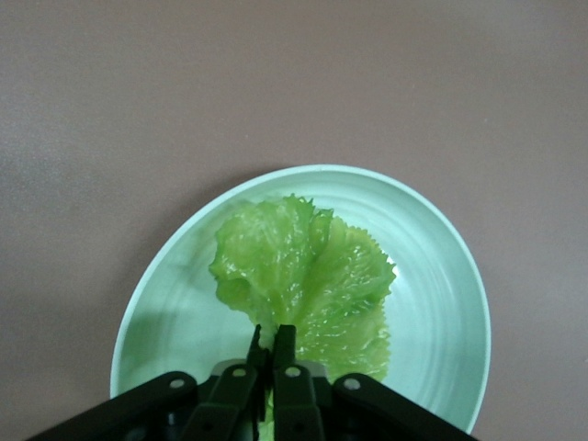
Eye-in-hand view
| sensor-to-plate at (432, 267) distance (centimeters) | 20 |
| pixel (416, 197) / pixel (42, 407) distance (centimeters) | 20 |
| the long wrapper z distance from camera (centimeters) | Not in this picture |
